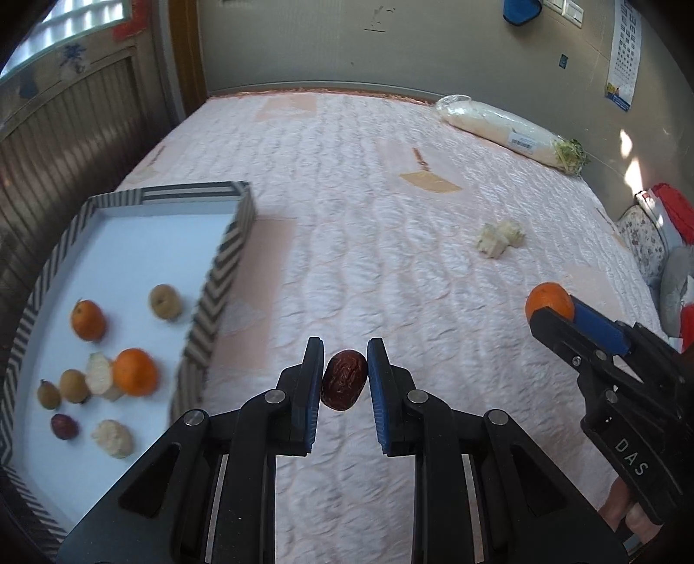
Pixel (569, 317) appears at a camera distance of one hundred fourteen millimetres.
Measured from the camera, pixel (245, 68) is five hundred eight millimetres away.
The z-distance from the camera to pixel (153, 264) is one hundred ninety millimetres.
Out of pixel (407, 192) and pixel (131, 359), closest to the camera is pixel (131, 359).
